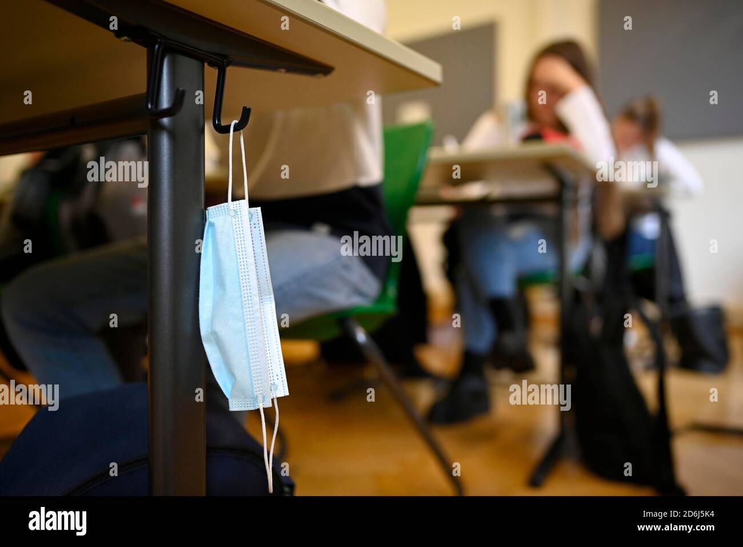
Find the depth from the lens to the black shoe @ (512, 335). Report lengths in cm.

About 169.0 cm from the camera.

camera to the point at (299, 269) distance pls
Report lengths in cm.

106.9 cm or so.

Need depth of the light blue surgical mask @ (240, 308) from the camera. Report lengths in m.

0.768 m or so.

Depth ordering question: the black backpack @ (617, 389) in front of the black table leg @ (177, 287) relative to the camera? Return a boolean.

false

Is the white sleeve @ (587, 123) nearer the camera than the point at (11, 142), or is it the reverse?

The point at (11, 142) is in front.

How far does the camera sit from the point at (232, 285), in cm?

Looks like 77.0 cm.

